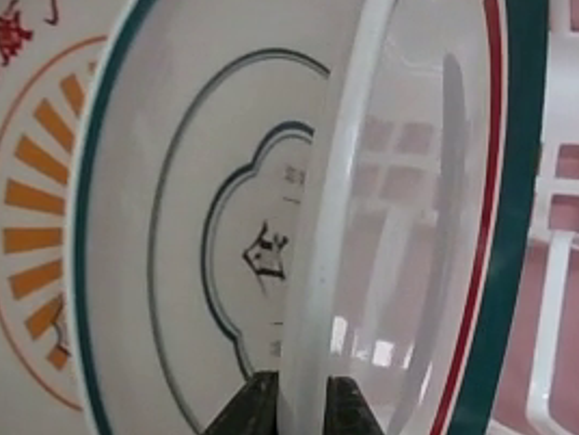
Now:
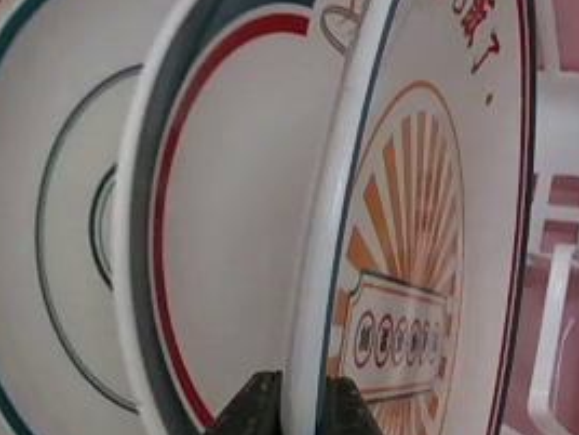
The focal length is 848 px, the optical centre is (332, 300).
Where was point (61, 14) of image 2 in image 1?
[172, 7]
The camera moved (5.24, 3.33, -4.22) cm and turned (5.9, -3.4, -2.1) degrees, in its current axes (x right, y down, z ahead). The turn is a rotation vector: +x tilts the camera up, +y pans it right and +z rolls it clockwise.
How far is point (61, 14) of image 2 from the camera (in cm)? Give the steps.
Same point in image 1: (172, 7)
Lens distortion: small
Corrected for the turn = (172, 7) rotated by (-5.9, 3.4, 2.1) degrees = (236, 99)
Disparity in x = 236 − 61 = 175 px
Pixels from centre = 236 − 332 = -96 px
Depth = (focal length × move right − pixels from centre × move ahead) ÷ disparity = (848 × 5.24 − (-96) × (-4.22)) ÷ 175 = (4443.52 − 405.12) ÷ 175 = 4038.4 ÷ 175 = 23.1 cm
